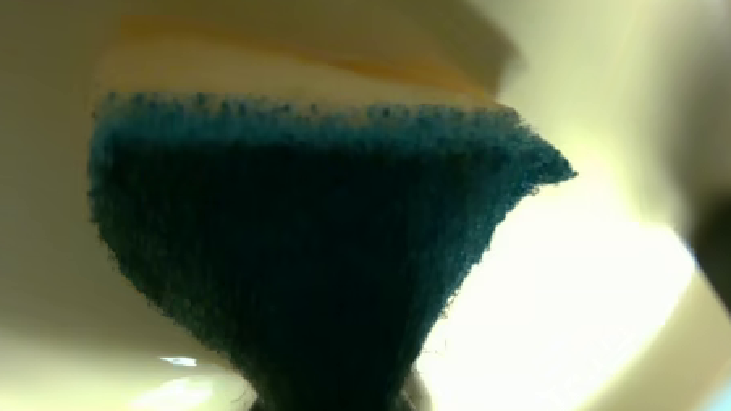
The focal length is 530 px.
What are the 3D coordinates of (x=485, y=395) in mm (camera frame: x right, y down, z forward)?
(29, 47, 131)

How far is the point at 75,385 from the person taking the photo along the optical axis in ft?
0.284

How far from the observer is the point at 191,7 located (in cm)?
6.6

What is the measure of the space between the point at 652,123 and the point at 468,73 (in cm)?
4.2

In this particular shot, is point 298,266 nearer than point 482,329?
Yes

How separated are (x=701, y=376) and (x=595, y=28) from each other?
0.100 metres

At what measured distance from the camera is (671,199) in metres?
0.112

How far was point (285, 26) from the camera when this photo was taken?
7.2 cm

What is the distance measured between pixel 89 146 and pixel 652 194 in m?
0.105

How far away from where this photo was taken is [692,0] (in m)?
0.089

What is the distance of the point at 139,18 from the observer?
6.4 cm

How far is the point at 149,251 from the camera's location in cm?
7.4

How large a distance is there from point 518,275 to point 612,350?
4.7 cm

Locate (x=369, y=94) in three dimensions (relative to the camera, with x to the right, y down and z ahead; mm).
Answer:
(0, -16, 75)

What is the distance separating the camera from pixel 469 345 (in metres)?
0.118

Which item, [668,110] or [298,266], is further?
[668,110]

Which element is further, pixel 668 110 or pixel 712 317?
pixel 712 317
